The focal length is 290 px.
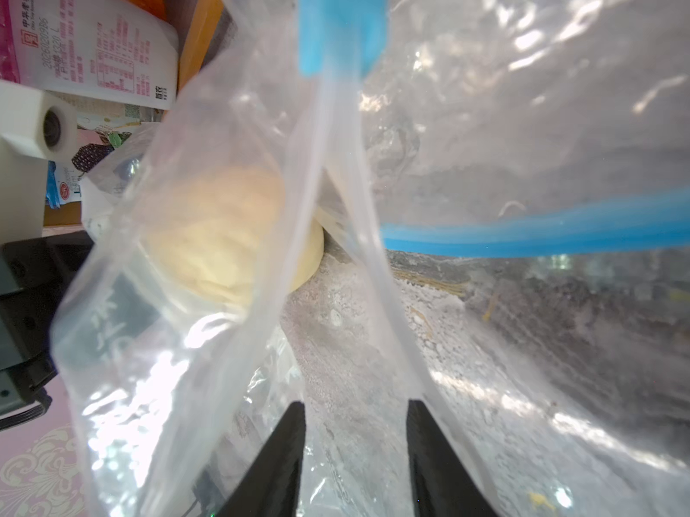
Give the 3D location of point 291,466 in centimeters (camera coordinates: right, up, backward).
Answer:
(-1.4, -5.1, -7.7)

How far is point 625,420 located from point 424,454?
67mm

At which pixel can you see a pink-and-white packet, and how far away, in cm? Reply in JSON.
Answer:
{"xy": [87, 48], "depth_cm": 21.1}

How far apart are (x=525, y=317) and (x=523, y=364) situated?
0.055 ft

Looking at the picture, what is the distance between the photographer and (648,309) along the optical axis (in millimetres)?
79

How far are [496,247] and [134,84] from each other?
0.291 m

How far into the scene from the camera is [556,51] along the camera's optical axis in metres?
0.085

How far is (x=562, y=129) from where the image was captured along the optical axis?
8.7 cm

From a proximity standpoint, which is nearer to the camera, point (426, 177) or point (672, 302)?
point (672, 302)

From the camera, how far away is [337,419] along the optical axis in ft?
0.647

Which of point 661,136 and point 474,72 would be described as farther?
point 474,72

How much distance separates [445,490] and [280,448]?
1.55 inches

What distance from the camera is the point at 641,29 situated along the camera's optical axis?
0.236 ft

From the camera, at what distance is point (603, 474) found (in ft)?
0.306

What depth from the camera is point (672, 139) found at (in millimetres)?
71

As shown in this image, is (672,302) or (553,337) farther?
(553,337)

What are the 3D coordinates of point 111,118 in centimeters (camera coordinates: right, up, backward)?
(-25.5, 14.3, -32.1)

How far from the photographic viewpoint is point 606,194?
0.269 feet
